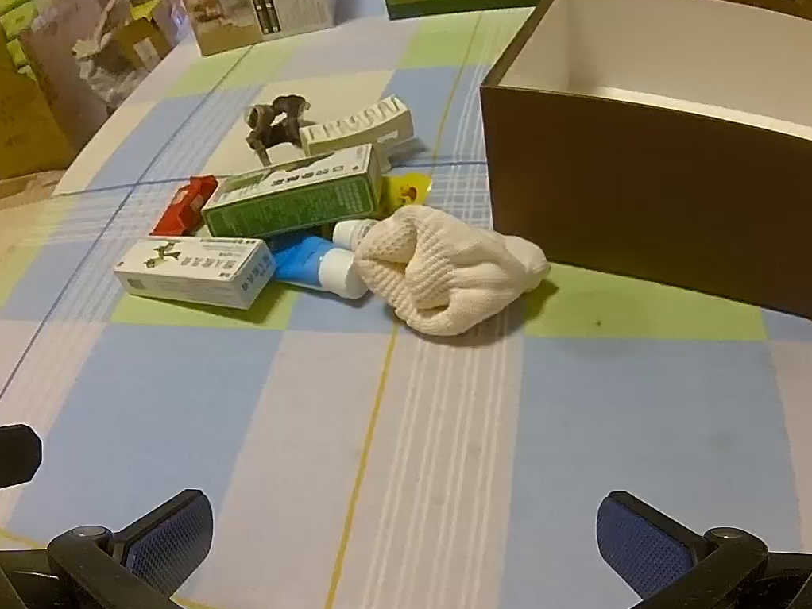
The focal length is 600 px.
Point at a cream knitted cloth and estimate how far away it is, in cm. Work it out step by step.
Location: (443, 272)
Endpoints: (356, 246), (514, 300)
Apparent span = sqrt((514 - 356)^2 + (300 - 246)^2) = 167 px
Physical span: about 9.4 cm
Distance = focal length * physical span / apparent span = 600 * 9.4 / 167 = 33.8 cm
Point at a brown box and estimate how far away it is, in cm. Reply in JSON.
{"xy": [744, 147], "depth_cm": 24.7}
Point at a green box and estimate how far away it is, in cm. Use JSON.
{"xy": [337, 186], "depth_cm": 36.7}
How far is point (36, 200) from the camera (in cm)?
112.4
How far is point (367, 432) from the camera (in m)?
0.314
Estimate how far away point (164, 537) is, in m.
0.099
